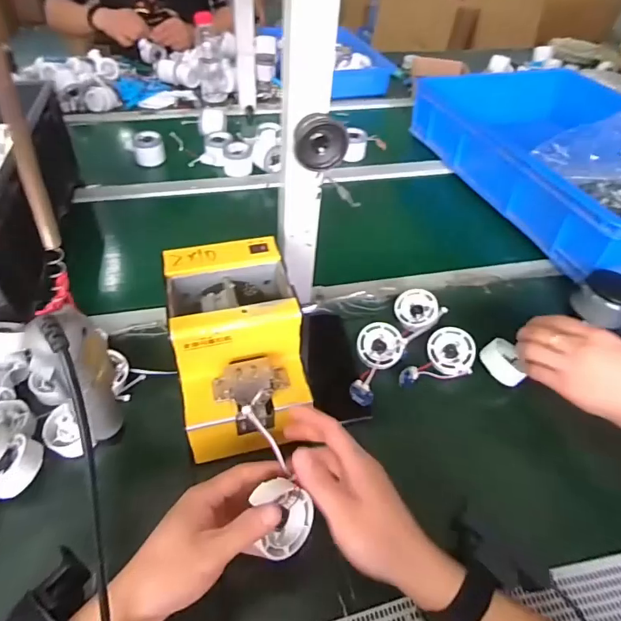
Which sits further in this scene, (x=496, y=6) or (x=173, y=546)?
(x=496, y=6)

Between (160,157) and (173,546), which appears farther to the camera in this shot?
(160,157)

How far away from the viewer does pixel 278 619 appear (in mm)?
391

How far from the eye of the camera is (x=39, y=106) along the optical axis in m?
0.665

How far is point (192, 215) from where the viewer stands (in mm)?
2267

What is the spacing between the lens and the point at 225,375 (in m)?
0.439

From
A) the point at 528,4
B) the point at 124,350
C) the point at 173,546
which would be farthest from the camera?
the point at 528,4

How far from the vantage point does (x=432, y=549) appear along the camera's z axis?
0.341 metres

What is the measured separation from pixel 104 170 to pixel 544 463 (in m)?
1.264

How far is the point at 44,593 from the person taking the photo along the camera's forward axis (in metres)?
0.319

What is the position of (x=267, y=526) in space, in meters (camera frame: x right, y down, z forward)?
(-0.033, 0.158, 0.340)

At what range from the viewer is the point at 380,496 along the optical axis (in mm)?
350

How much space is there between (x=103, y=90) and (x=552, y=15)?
198.0 centimetres

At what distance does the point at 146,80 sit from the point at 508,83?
881 millimetres

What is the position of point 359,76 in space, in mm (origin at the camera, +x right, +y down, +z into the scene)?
(131, -636, 1177)

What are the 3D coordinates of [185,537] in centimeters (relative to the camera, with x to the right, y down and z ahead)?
(-9.1, 16.3, 33.2)

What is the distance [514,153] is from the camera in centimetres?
77.7

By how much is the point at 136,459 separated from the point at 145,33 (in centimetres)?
120.1

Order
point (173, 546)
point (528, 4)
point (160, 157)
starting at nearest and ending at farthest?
point (173, 546) < point (160, 157) < point (528, 4)

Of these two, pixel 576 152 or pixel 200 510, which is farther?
pixel 576 152

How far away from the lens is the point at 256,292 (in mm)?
508

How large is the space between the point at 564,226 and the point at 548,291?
0.111 metres

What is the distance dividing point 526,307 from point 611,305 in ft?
0.341
